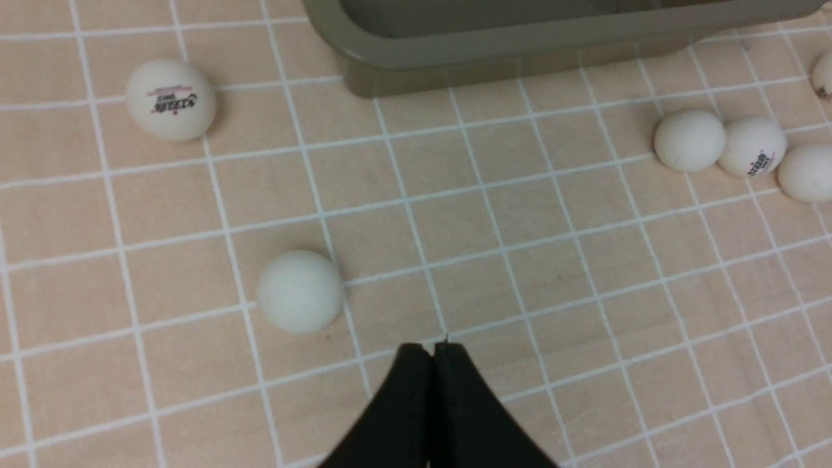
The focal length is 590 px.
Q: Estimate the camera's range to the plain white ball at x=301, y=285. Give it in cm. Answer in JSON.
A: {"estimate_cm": 26.2}
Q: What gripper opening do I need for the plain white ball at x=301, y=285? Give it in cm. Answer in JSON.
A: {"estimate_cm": 3.8}
